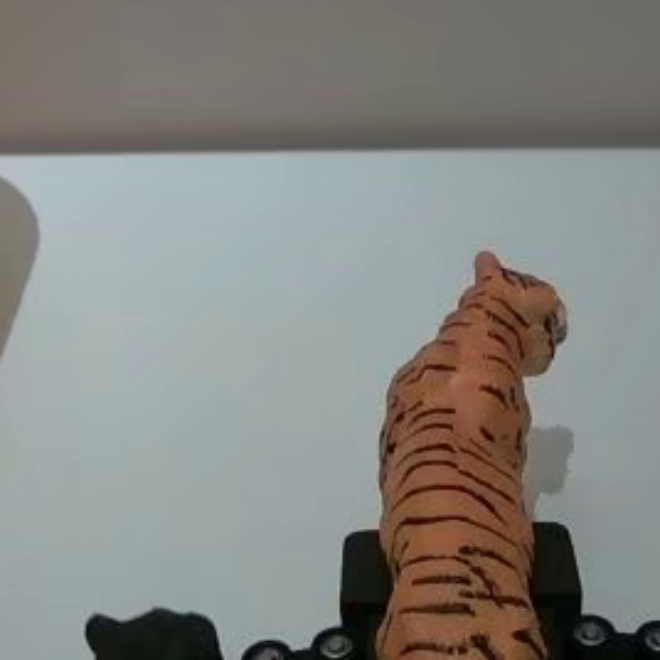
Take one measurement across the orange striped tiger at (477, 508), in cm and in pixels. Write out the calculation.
True size ≈ 2.5 cm
Opposite edges: (381, 503), (531, 511)
Apparent size = √((531 − 381)² + (511 − 503)²) = 150 px
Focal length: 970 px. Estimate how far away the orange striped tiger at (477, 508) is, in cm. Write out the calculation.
Distance = focal length × true size ÷ apparent size = 970 × 2.5 ÷ 150 = 16.2 cm
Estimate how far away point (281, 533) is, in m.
0.21
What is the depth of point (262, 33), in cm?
29.0
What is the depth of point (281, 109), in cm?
30.9
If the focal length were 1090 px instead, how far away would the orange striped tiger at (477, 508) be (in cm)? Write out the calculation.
Distance = focal length × true size ÷ apparent size = 1090 × 2.5 ÷ 150 = 18.2 cm
